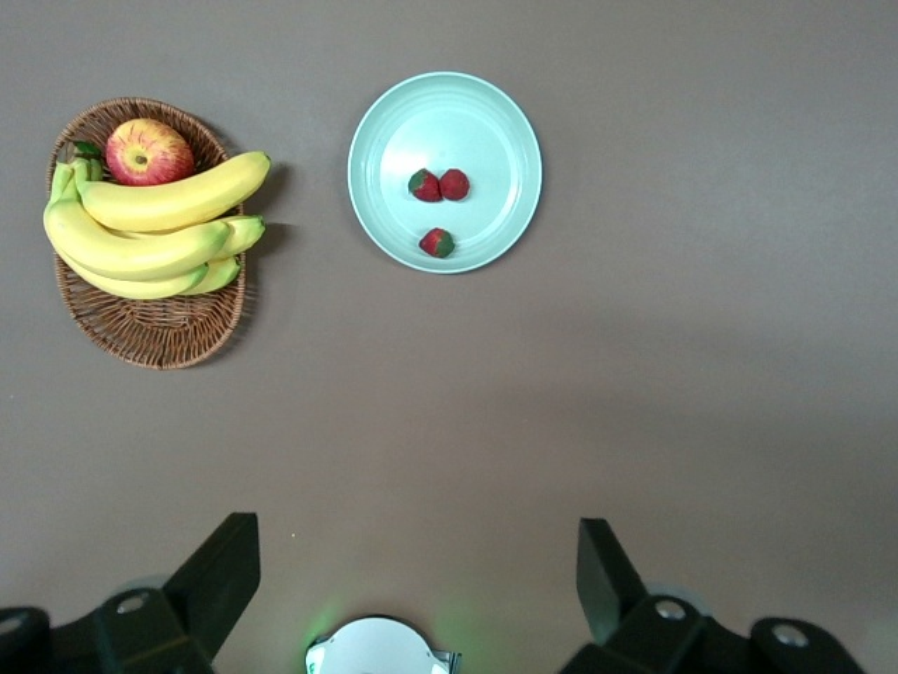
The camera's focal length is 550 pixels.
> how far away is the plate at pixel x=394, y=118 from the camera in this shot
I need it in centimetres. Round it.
It's 56 centimetres away.
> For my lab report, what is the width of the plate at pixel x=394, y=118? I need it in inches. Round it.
8 inches or so.
